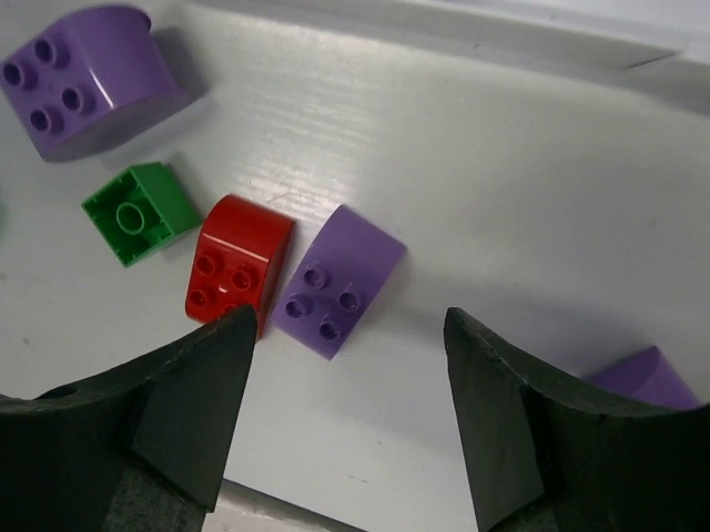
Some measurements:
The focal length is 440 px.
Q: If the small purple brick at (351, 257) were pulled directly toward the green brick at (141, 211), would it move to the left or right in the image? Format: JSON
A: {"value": "left"}
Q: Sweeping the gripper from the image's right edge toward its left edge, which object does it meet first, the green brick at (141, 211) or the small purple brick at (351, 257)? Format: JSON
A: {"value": "the small purple brick"}
